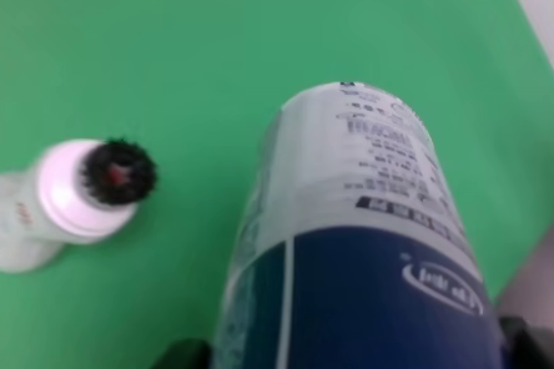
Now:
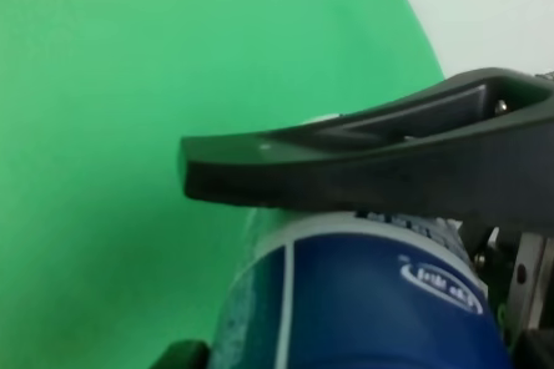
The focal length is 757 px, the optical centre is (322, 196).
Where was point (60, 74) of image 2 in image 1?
[243, 91]
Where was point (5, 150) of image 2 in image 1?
[201, 151]
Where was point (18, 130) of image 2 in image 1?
[211, 135]
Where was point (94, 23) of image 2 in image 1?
[270, 50]
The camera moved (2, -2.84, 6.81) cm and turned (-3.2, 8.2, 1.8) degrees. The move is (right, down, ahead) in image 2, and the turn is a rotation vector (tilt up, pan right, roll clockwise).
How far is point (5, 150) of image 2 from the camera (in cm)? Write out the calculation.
In image 1: (201, 151)
Lens distortion: small
With the camera's turn undone = (201, 151) rotated by (3.2, -8.2, -1.8) degrees = (83, 112)
Parallax in x = 83 - 5 = 78 px
Pixels from centre = 83 - 322 = -239 px
Depth = (focal length * move right - pixels from centre * move ahead) / parallax = (757 * 2 - (-239) * 6.81) / 78 = (1514 - (-1627.59)) / 78 = 3141.59 / 78 = 40.3 cm
